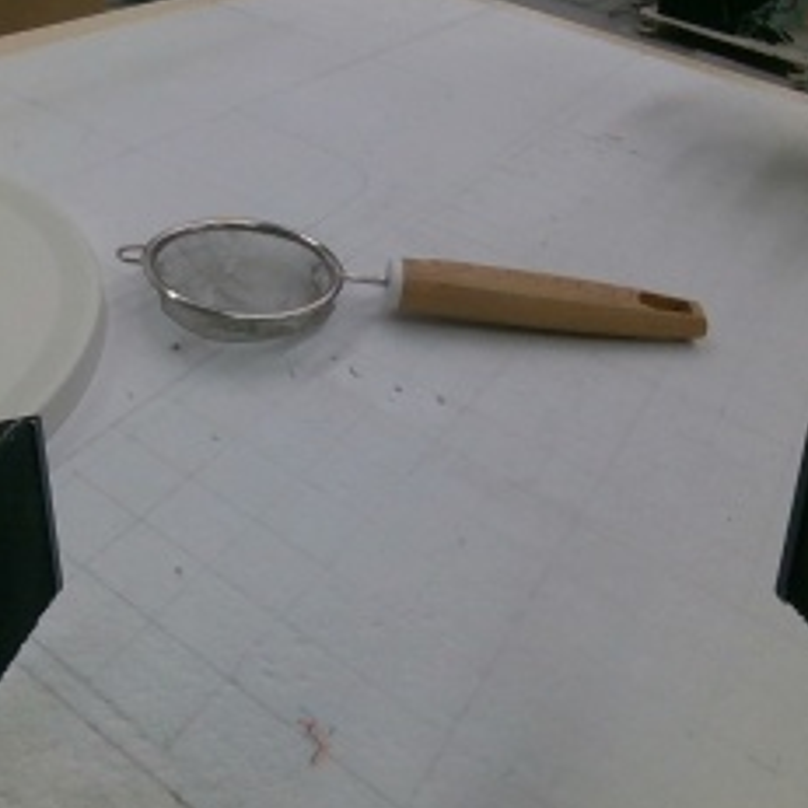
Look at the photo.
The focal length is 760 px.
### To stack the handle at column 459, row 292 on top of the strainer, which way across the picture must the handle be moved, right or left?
left

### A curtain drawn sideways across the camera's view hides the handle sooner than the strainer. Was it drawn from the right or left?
right

